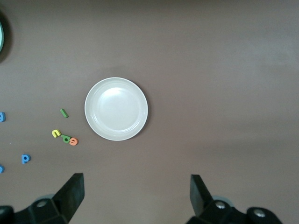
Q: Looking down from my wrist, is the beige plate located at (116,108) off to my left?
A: yes
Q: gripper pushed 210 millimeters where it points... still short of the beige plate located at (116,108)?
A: yes
